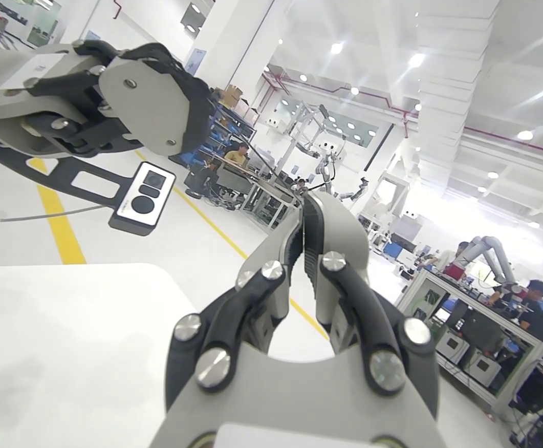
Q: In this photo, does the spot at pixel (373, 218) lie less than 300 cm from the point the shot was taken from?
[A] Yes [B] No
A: [B] No
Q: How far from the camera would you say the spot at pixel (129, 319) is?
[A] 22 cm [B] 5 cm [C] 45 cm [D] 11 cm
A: [C] 45 cm
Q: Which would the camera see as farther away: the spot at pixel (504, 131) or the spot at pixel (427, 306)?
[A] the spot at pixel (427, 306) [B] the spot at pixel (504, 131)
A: [B] the spot at pixel (504, 131)
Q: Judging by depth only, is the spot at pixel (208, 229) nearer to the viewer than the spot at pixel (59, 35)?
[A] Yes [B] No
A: [A] Yes
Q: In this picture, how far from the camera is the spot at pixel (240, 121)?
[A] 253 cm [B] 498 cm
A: [B] 498 cm
